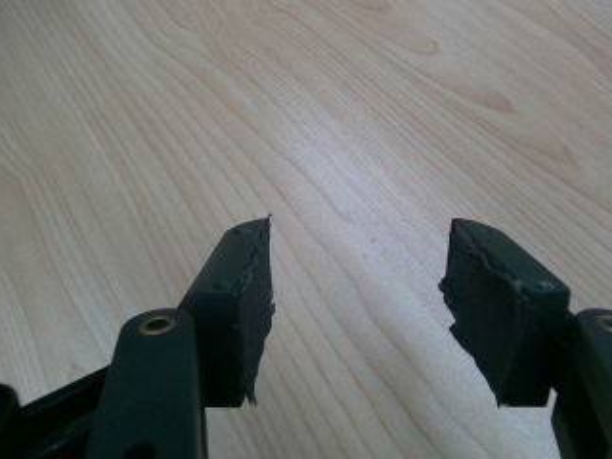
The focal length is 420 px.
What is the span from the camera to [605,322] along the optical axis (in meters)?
0.064

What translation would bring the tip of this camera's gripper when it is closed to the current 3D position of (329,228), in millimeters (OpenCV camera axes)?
(-4, -7, 70)

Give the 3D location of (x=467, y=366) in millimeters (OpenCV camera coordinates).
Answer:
(60, 51, 150)

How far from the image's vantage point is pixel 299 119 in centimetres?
20.8

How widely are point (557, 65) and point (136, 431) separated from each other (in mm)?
230

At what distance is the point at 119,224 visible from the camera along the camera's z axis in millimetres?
199

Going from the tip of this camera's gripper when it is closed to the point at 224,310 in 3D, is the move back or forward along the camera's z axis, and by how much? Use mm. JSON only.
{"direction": "back", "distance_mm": 40}

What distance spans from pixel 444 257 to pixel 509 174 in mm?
49

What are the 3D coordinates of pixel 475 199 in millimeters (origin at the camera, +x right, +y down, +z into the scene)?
(73, -13, 176)

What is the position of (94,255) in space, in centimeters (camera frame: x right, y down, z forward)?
(-9.6, 1.2, 19.4)

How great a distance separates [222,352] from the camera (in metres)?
0.074

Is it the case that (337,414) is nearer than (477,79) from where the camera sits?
Yes

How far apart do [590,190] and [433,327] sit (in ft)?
0.296

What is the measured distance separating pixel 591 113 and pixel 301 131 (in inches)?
5.33

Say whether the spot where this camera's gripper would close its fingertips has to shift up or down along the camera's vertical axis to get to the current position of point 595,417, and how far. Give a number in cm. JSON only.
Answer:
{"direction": "down", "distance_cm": 2.0}

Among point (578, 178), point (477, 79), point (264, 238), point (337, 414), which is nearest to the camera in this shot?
point (264, 238)

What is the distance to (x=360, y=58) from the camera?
217 millimetres

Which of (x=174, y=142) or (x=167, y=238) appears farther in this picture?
(x=174, y=142)

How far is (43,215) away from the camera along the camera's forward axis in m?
0.208

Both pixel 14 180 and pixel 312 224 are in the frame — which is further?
pixel 14 180

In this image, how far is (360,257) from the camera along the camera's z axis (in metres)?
0.174

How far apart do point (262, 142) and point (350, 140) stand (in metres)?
0.043

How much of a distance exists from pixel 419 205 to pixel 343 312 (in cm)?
5.7

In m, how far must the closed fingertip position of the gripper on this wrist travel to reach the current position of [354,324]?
0.060

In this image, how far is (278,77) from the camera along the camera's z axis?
0.724 ft

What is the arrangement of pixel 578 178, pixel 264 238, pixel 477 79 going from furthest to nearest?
pixel 477 79 → pixel 578 178 → pixel 264 238

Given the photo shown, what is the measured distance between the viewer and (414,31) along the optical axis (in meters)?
0.219
